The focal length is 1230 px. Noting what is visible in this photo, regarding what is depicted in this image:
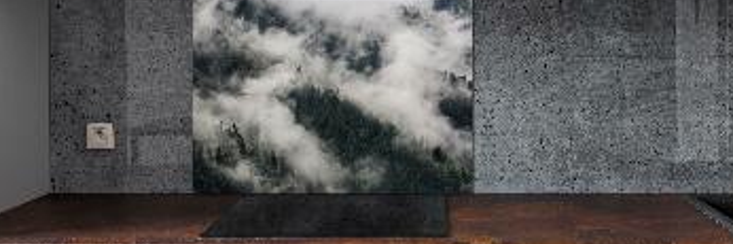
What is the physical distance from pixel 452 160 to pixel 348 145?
10.1 inches

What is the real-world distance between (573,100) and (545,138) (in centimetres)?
11

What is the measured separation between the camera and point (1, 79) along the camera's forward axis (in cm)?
275

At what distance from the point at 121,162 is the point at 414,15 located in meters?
0.80

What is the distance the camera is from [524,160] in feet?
9.81

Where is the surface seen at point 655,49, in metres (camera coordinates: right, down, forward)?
(0.70, -0.18, 2.95)

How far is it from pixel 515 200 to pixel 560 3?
495 mm

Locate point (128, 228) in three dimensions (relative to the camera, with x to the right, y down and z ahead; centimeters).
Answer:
(-48, 21, 250)

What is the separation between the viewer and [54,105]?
306 cm

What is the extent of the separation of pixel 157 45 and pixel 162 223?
617 mm

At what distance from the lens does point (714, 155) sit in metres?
2.96

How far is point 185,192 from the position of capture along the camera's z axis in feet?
10.0

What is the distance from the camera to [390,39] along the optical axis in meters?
2.98

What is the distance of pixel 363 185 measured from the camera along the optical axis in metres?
3.01

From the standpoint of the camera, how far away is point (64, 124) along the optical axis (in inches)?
120

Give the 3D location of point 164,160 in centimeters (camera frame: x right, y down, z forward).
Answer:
(-49, 9, 305)

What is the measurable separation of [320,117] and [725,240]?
110cm

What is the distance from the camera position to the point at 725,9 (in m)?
2.93
